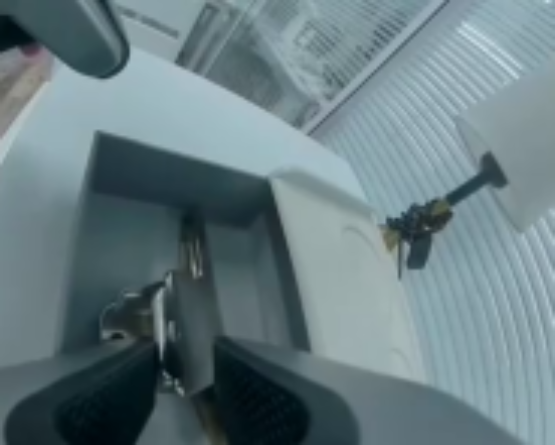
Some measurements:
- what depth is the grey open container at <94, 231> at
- About 0.123 metres
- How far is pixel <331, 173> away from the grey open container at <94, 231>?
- About 0.455 metres
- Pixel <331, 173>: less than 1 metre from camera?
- Yes
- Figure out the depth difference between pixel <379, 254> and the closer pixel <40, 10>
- About 0.192 metres
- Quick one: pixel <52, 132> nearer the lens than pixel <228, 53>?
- Yes
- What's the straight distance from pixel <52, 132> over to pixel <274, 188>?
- About 0.175 metres
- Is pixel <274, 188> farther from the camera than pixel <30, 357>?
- Yes
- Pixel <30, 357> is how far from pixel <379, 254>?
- About 0.269 metres
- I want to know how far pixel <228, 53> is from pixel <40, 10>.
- About 1.747 metres
